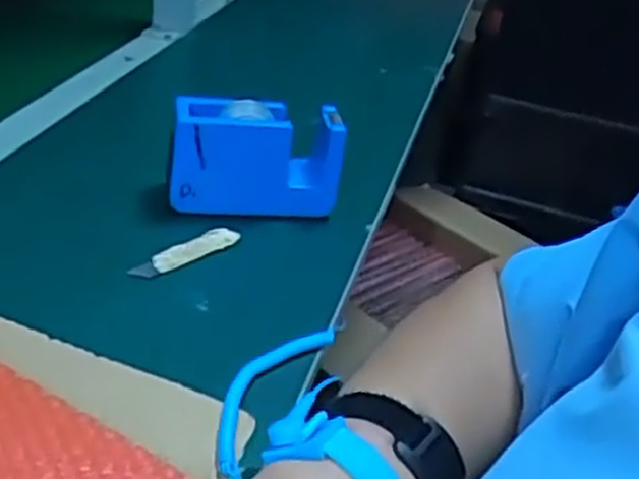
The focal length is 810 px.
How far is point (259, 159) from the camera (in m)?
0.60
